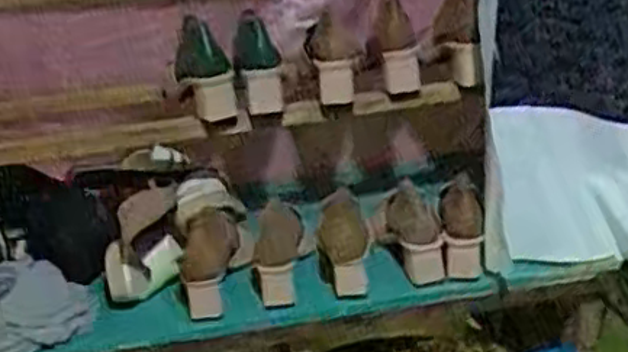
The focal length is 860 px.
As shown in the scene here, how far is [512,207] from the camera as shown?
119.6cm

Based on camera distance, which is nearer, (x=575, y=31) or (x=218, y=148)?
(x=575, y=31)

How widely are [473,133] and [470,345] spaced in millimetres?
335

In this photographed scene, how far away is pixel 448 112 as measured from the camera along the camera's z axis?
126.7 cm

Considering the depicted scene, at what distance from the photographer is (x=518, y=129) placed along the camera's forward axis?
116.9 cm

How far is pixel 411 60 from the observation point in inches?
45.26

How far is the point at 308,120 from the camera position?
3.994 feet

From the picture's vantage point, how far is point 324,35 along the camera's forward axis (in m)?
1.266

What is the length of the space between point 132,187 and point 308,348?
1.191ft

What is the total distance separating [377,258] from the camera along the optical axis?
1172 mm

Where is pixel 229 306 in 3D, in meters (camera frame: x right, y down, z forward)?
(-0.116, 0.180, 1.176)

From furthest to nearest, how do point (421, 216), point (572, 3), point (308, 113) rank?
point (421, 216), point (308, 113), point (572, 3)

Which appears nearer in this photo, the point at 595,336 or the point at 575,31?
the point at 575,31

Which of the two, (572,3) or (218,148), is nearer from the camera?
(572,3)

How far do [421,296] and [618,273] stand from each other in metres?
0.278

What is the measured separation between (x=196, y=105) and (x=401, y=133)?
1.083 feet

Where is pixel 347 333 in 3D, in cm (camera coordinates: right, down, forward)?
(4.9, 23.2, 125.7)

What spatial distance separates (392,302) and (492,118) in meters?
0.289

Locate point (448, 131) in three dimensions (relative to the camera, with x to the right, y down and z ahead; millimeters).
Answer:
(208, -69, 1328)

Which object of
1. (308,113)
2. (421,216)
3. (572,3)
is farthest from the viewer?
(421,216)

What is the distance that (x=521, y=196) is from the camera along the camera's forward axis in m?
1.200

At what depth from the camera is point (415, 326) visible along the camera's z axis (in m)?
1.244

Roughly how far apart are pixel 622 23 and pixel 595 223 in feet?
0.923
